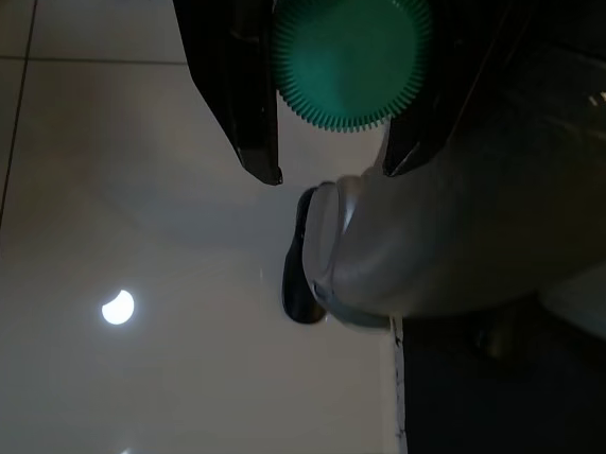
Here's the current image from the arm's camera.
Looking at this photo, what's the depth of the green ribbed-cap bottle at column 349, row 50?
74 mm
Tell me the distance from the camera to the spot at column 307, row 103.
80 mm
In terms of depth, which comes first from the camera: the spot at column 338, row 42 or the spot at column 3, row 269?
the spot at column 338, row 42
What distance is the spot at column 358, row 71 from the camera at?
77 mm
Could you estimate how far the spot at column 397, row 109 is from the camera?
81 mm
How far back from the lens is the spot at column 595, row 122?
67 mm
Let me know the depth of the spot at column 564, row 102.
67 mm
distance from the green ribbed-cap bottle at column 349, row 50 to the spot at column 307, row 103?
12 mm
